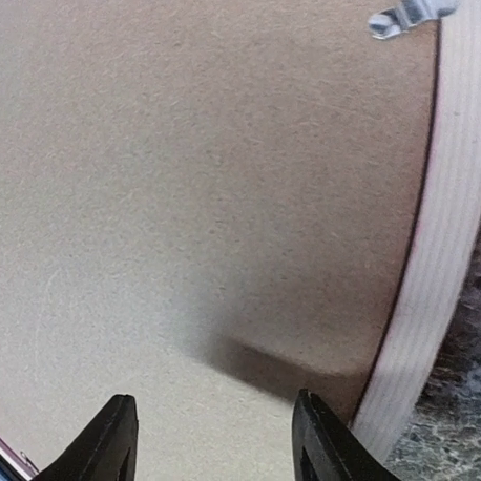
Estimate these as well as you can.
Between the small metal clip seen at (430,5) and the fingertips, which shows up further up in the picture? the small metal clip seen at (430,5)
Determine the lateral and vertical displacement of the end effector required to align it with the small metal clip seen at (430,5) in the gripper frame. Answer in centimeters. 5.2 right, 10.8 up
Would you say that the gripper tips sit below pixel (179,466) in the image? no
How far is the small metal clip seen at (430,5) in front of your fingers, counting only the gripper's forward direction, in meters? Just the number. 0.020
